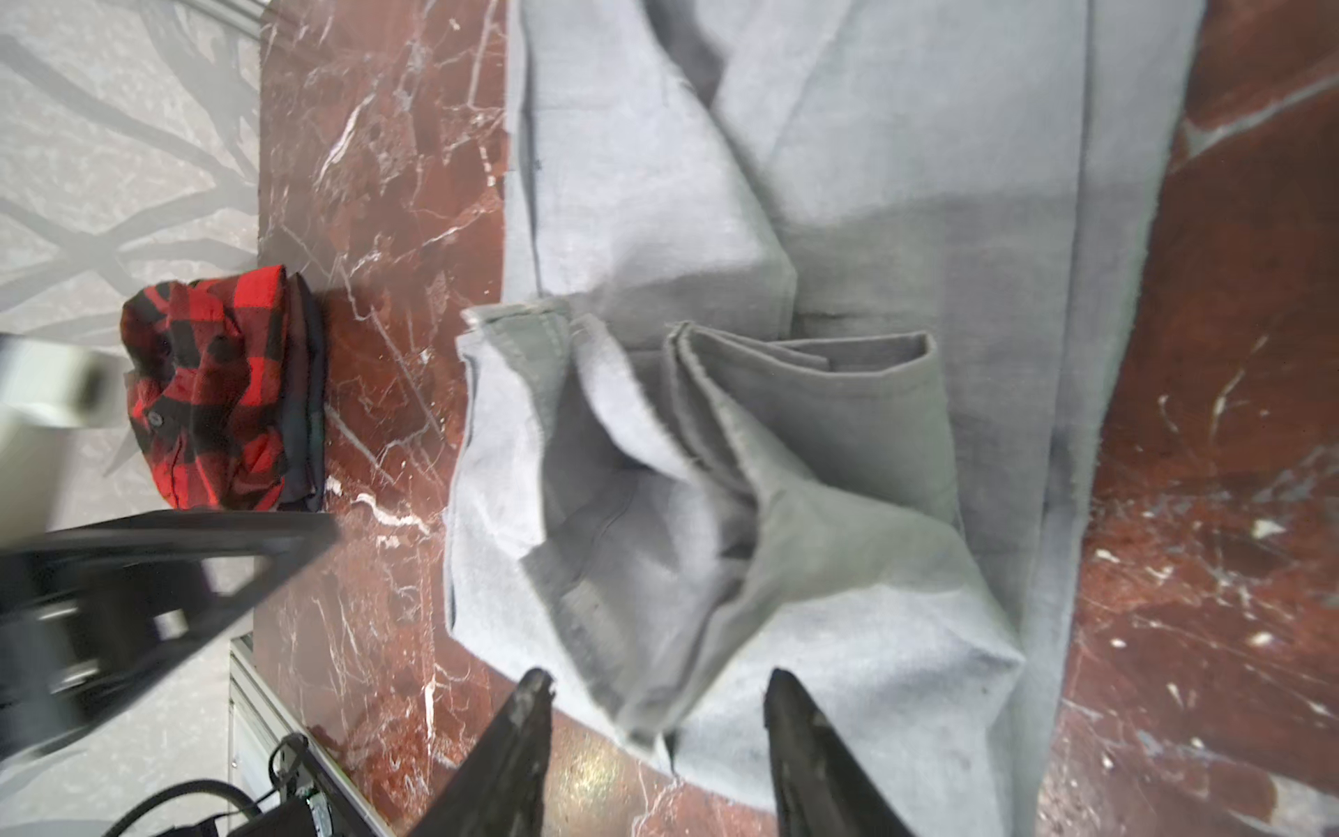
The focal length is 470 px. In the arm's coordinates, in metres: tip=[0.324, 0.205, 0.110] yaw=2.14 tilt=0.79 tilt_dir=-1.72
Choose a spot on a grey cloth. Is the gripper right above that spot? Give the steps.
Grey cloth: at (746, 303)
Spot straight below the gripper: (812, 570)
Gap right in the image ≈ -0.010 m
Gap up in the image ≈ 0.088 m
Image right, in the arm's axes = (cos(yaw), sin(yaw)) = (cos(2.14), sin(2.14)) = (-0.539, 0.842)
Image up, in the arm's axes = (-sin(yaw), cos(yaw)) = (-0.842, -0.539)
Move = gap right · image right + gap up · image up = -0.010 · (-0.539, 0.842) + 0.088 · (-0.842, -0.539) = (-0.069, -0.056) m
Target = tip + move = (0.324, 0.205) + (-0.069, -0.056) = (0.255, 0.149) m
Length of the move = √((-0.069)² + (-0.056)²) = 0.089 m
Lined up (within 0.02 m)? 0.089 ≥ 0.02, so no
